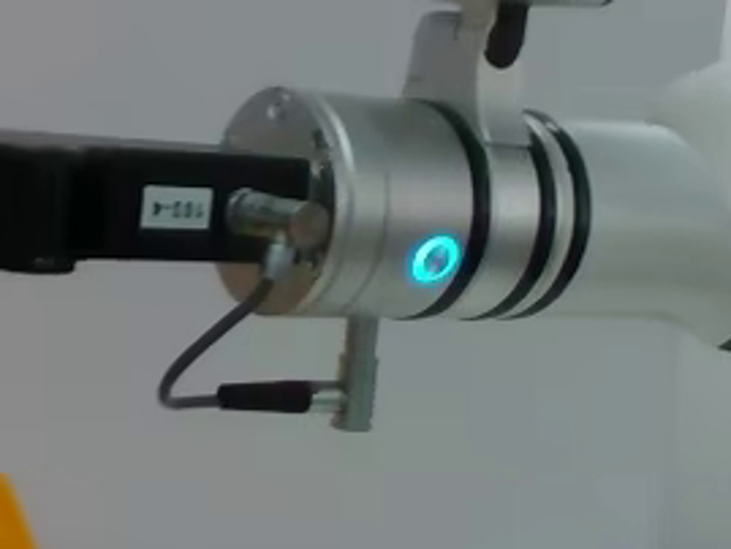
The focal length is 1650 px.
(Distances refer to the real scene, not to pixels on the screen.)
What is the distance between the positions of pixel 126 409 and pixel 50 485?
5.9cm

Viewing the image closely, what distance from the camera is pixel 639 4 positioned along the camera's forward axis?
2.658 ft

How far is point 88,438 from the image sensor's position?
2.817ft

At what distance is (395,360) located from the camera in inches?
32.68

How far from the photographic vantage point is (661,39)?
0.809 m

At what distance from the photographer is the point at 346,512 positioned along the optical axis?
0.835 meters

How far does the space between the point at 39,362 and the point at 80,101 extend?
138 mm

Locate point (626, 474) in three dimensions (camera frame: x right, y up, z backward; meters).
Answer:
(0.127, -0.098, -0.813)

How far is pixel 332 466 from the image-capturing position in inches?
32.93

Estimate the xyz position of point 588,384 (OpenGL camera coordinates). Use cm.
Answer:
(10.9, -5.4, -81.5)

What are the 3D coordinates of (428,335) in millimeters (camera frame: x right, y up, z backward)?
(31, -31, -827)

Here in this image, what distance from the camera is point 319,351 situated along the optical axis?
32.92 inches

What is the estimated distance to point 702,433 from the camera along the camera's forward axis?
8.139 ft

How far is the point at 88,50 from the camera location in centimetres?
85.5
